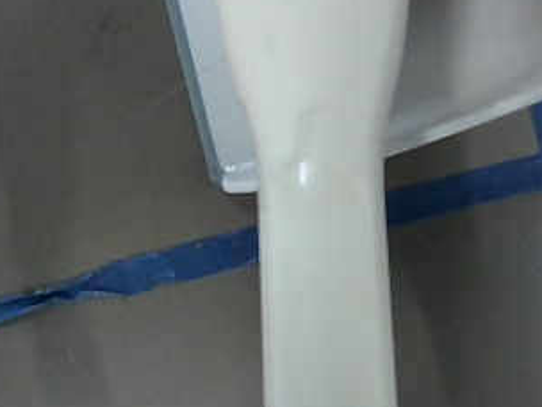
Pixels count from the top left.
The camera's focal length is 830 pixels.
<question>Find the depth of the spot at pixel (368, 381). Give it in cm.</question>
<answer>14.0 cm</answer>
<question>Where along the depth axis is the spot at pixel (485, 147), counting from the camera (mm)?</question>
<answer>230 mm</answer>
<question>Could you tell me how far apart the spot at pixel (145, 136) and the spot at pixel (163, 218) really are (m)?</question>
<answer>0.022 m</answer>
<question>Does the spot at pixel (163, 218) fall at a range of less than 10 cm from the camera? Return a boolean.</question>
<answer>False</answer>
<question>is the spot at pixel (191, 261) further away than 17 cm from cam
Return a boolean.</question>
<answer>True</answer>
